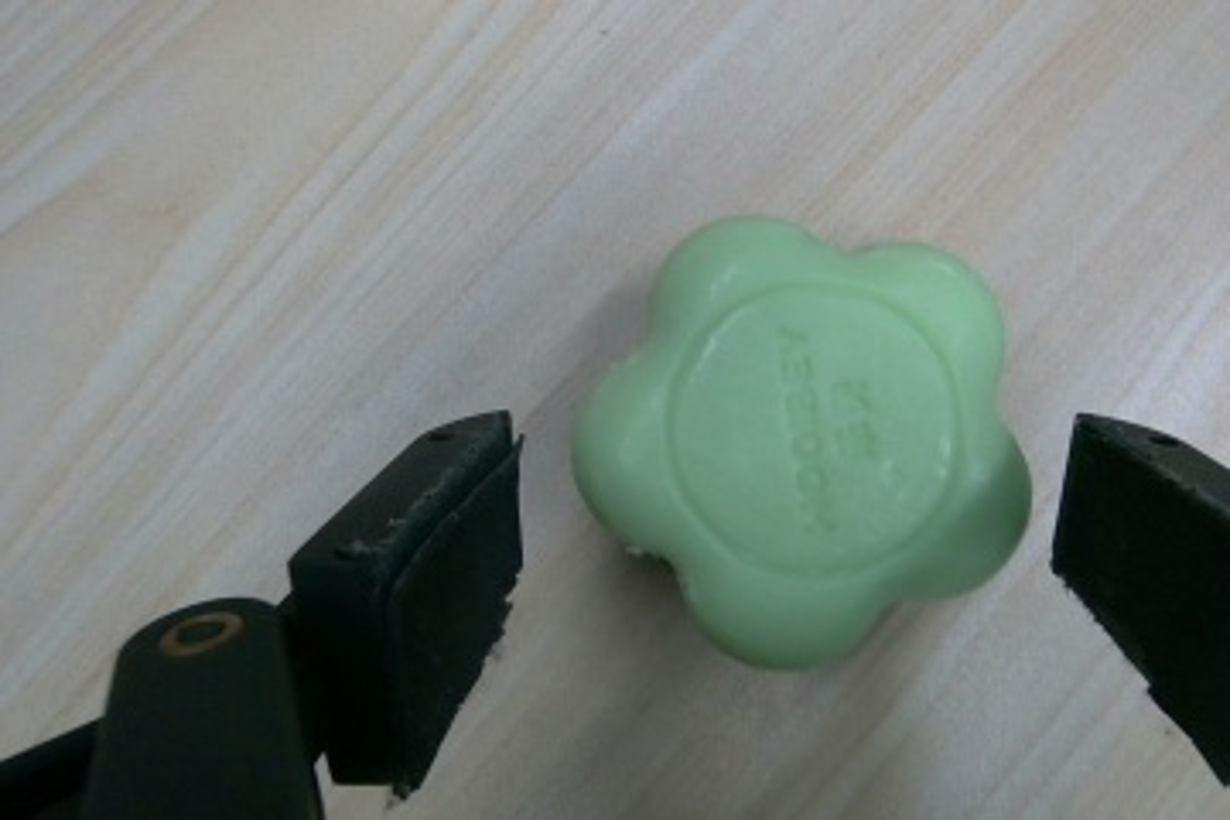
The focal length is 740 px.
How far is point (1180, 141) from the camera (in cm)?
14.0
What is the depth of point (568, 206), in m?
0.137
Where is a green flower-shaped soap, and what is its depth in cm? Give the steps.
Location: (797, 456)
Edge pixels: (666, 267), (966, 586)
Span in the image = sqrt((966 - 666)^2 + (586 - 267)^2) = 438 px
Real span ≈ 6.0 cm
Distance from the camera = focal length * real span / span in the image = 740 * 6.0 / 438 = 10.1 cm
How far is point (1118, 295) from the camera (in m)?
0.136
